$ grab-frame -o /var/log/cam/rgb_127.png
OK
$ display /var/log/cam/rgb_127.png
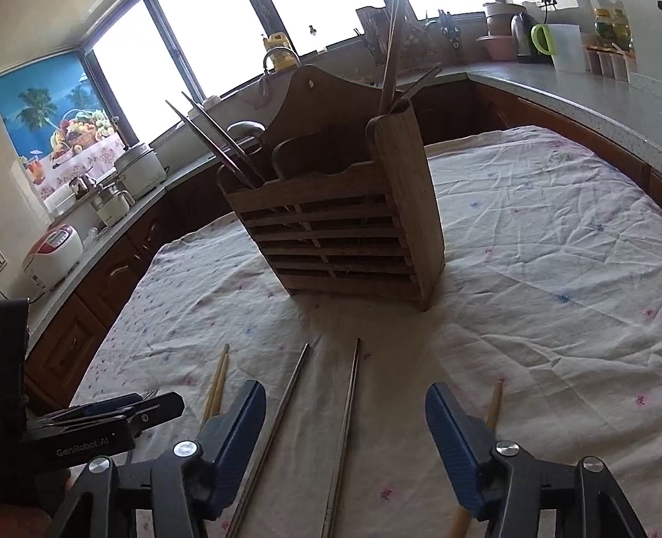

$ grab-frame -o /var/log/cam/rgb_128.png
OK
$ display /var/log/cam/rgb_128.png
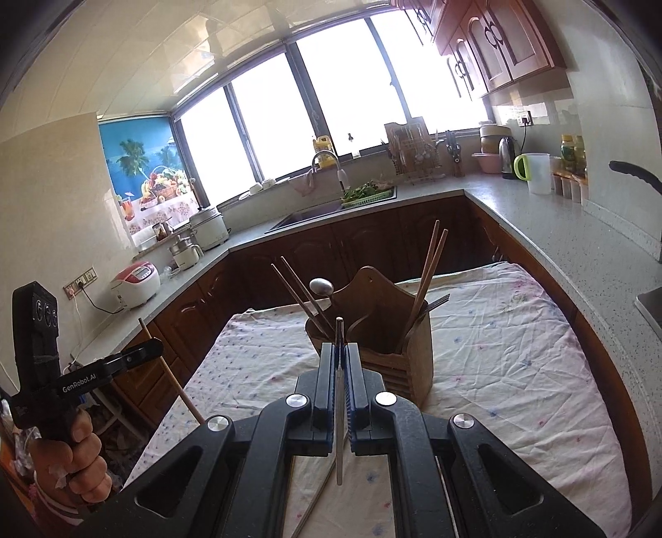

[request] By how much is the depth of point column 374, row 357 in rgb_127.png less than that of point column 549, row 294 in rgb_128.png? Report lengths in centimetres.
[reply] 19.4 centimetres
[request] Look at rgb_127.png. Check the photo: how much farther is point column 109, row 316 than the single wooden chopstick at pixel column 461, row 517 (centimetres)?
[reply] 86.7 centimetres
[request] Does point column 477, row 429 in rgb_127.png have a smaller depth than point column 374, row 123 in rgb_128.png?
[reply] Yes
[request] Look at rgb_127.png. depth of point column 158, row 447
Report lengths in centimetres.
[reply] 21.0 centimetres
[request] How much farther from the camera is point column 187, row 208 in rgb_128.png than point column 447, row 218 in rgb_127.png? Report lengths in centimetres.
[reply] 170.7 centimetres
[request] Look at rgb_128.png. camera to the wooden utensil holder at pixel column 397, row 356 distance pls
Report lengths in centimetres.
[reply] 25.7 centimetres
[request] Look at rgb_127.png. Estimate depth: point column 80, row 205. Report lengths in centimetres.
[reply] 137.1 centimetres
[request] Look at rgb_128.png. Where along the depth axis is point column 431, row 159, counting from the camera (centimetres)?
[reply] 132.7 centimetres
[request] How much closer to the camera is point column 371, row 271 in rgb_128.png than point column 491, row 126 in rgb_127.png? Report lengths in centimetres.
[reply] 56.8 centimetres
